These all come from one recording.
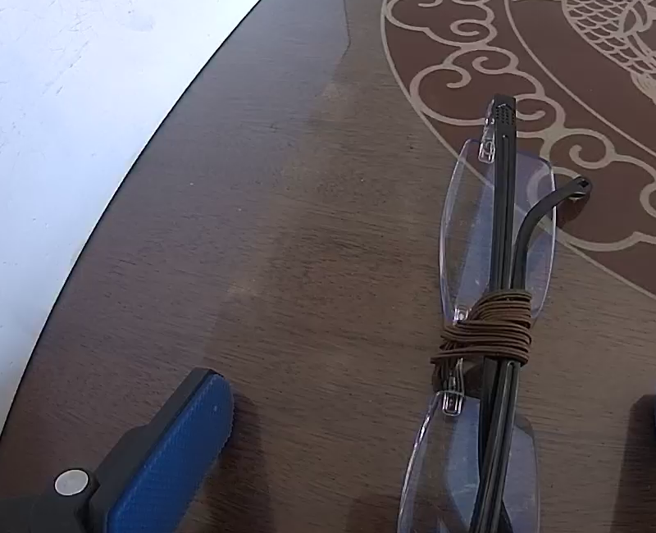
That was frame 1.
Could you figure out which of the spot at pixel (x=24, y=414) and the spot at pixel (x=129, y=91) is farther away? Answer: The spot at pixel (x=129, y=91), by depth.
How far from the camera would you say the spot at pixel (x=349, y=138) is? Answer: 16.3 cm, roughly.
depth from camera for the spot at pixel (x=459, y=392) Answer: Looks like 11.4 cm.
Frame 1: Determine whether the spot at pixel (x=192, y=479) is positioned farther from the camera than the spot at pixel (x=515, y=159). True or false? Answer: false
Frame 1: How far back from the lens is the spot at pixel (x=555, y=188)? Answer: About 13.7 cm.
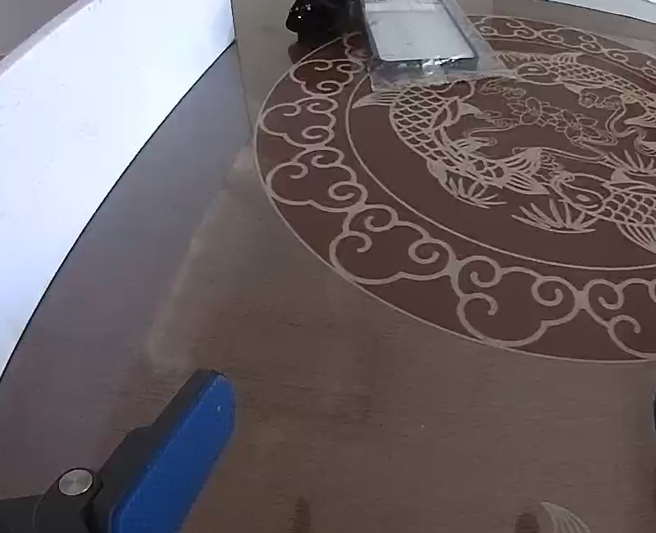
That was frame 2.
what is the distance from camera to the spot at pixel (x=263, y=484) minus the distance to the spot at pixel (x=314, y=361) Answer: That's about -2.9 cm.
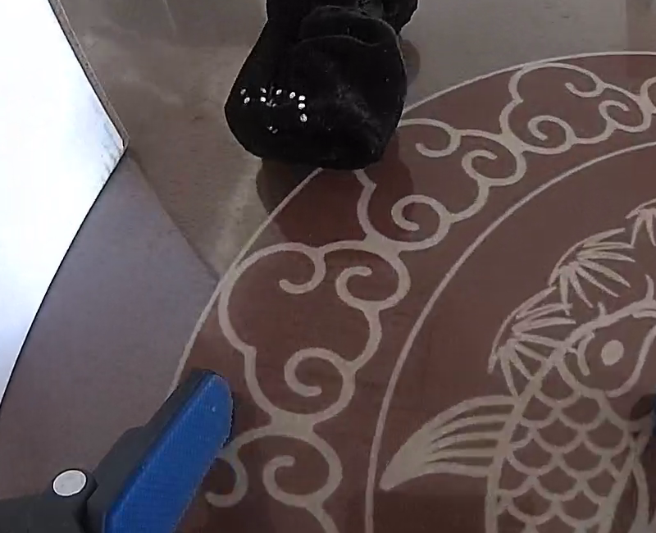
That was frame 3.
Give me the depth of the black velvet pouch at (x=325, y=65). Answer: 14.7 cm.
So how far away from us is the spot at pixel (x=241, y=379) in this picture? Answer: Depth: 13.4 cm.
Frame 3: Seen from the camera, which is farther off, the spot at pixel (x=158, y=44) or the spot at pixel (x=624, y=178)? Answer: Probably the spot at pixel (x=158, y=44).
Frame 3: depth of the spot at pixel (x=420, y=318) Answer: Depth: 13.2 cm.
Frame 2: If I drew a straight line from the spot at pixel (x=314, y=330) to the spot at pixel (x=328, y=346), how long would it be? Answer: I'd say 0.9 cm.
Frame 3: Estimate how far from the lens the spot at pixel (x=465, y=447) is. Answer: That's 11.3 cm.
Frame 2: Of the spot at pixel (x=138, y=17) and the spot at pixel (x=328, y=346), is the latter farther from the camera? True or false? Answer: false
